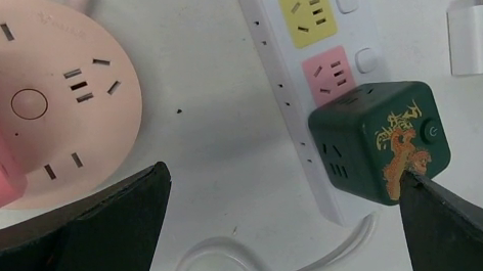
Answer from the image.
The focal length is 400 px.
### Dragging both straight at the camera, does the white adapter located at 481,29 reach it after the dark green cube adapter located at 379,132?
Yes

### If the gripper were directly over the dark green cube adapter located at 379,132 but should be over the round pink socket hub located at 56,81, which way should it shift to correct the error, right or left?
Left

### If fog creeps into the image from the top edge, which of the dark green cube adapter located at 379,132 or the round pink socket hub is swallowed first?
The round pink socket hub

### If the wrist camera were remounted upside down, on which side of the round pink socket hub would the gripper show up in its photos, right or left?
Left

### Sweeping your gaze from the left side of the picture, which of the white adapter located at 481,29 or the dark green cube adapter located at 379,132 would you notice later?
The white adapter

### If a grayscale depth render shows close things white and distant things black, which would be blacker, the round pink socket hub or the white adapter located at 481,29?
The white adapter

